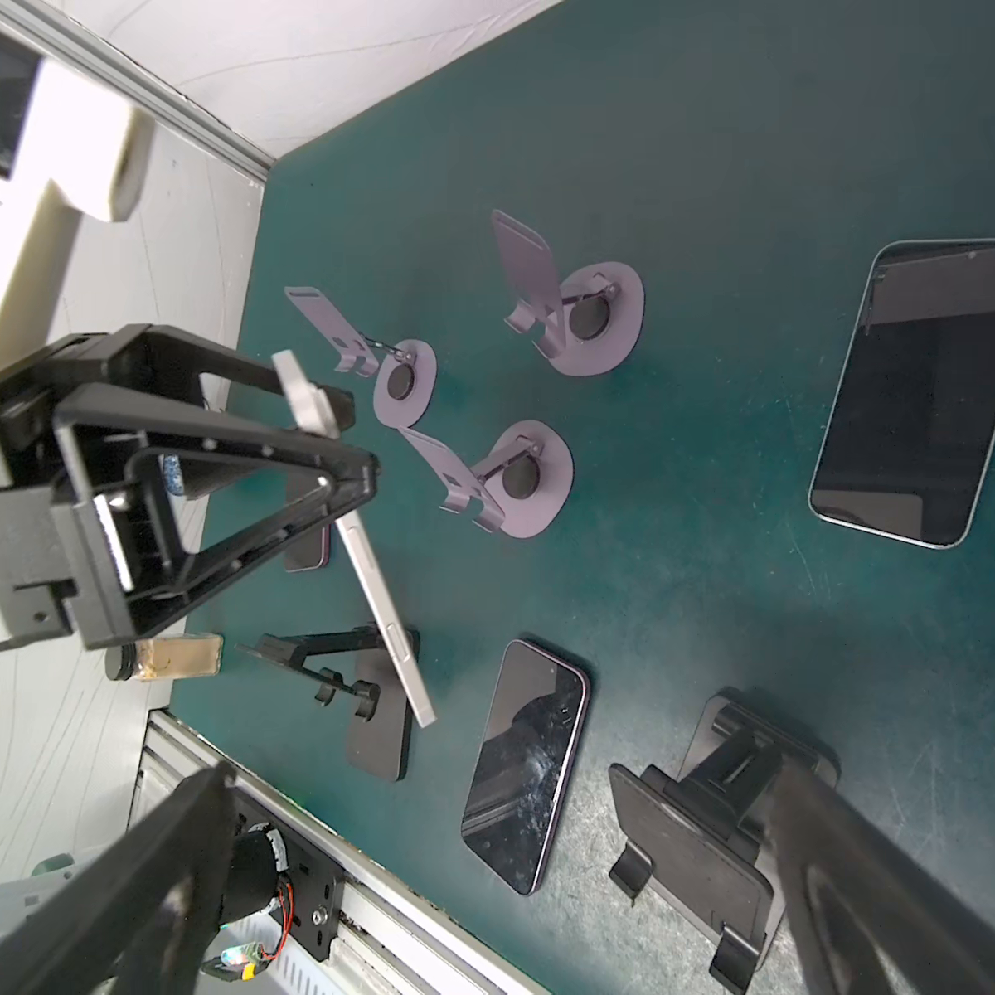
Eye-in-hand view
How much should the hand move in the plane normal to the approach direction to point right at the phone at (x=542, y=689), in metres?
The gripper should go 0.033m right and 0.210m down.
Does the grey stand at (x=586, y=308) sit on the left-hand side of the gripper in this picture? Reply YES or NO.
NO.
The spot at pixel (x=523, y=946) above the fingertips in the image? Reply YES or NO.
NO.
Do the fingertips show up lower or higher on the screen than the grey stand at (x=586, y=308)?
In the image, the fingertips appear lower than the grey stand at (x=586, y=308).
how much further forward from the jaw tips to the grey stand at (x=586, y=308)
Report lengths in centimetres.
37.4cm in the pointing direction.
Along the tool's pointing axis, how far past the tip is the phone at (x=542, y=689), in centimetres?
Around 23.1cm forward.
